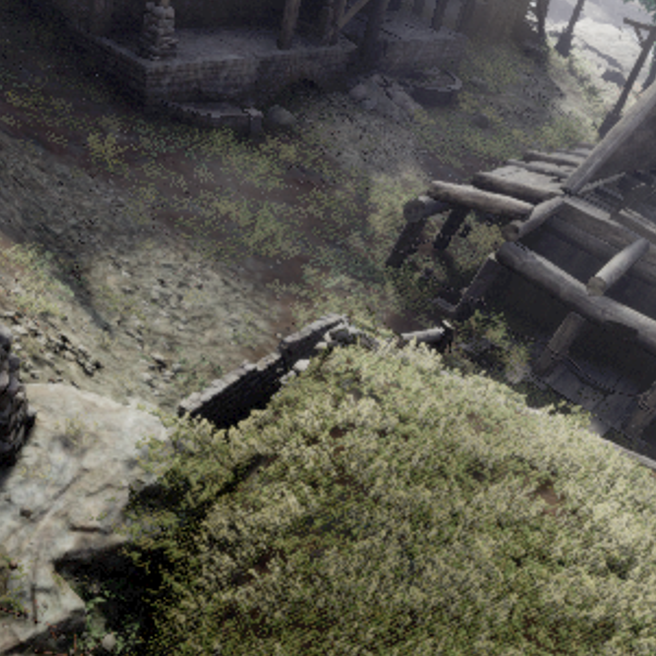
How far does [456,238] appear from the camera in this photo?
2060 centimetres

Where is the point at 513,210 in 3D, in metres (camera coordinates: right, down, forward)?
(4.12, -2.54, 15.65)

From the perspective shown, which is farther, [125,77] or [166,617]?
[125,77]

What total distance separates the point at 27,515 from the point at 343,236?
12496 millimetres

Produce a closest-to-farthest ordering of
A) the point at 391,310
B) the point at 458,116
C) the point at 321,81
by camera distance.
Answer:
1. the point at 391,310
2. the point at 321,81
3. the point at 458,116

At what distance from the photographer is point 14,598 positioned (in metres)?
6.06

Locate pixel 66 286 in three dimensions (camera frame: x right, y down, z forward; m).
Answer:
(-4.59, -0.68, 12.46)

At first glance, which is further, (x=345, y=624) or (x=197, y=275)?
(x=197, y=275)

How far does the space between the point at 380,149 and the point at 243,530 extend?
703 inches

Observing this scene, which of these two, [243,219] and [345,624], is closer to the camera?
[345,624]

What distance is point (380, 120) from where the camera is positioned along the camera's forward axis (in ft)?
79.5

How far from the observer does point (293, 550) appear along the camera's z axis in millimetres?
6723

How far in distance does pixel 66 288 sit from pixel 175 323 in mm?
2023

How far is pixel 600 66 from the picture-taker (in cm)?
4432

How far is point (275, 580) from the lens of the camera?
632 centimetres

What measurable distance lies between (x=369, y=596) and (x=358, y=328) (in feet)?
15.1

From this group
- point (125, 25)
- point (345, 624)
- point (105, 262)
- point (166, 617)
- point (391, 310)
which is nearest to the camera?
point (345, 624)

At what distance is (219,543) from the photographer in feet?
23.0

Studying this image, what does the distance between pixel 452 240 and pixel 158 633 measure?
15.7 metres

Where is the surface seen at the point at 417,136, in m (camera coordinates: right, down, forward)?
(3.11, -6.49, 24.62)

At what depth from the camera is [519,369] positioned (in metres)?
15.8

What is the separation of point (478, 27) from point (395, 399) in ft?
101

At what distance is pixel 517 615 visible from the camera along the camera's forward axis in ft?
20.7
